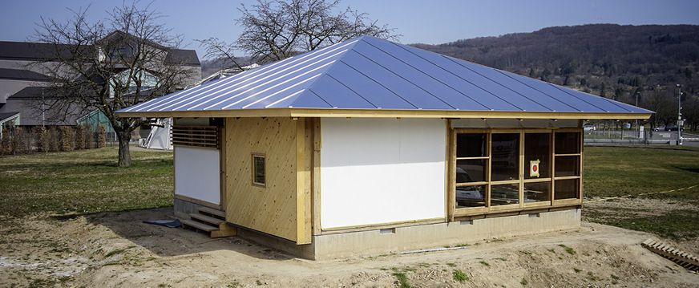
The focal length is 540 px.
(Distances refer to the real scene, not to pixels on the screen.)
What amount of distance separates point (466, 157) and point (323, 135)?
325 cm

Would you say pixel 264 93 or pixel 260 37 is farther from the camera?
pixel 260 37

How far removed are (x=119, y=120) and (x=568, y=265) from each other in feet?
79.9

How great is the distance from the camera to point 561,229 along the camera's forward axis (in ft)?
41.1

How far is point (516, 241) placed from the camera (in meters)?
11.4

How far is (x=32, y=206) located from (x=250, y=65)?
63.5ft

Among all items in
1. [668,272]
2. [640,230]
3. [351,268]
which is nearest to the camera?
[351,268]

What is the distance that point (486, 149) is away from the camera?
1117 centimetres

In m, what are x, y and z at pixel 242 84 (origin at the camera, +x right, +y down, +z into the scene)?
(-2.43, -1.35, 12.30)

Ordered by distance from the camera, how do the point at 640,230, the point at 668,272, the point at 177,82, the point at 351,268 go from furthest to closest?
the point at 177,82
the point at 640,230
the point at 668,272
the point at 351,268

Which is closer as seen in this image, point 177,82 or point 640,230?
point 640,230

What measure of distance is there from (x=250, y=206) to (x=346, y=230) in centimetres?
215

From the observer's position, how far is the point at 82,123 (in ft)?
166

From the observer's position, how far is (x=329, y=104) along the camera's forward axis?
866cm

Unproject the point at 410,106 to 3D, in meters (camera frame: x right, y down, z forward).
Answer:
(1.06, -0.66, 9.45)

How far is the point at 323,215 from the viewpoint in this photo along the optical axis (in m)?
9.52

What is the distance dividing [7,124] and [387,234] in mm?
49249

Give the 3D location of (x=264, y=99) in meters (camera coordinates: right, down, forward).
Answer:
(-1.47, -0.76, 9.30)

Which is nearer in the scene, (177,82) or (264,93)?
(264,93)

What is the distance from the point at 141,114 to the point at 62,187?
9687 mm

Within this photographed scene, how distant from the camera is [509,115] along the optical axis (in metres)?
10.6

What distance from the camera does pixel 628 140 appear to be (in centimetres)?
4919

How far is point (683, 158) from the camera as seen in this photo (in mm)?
34469
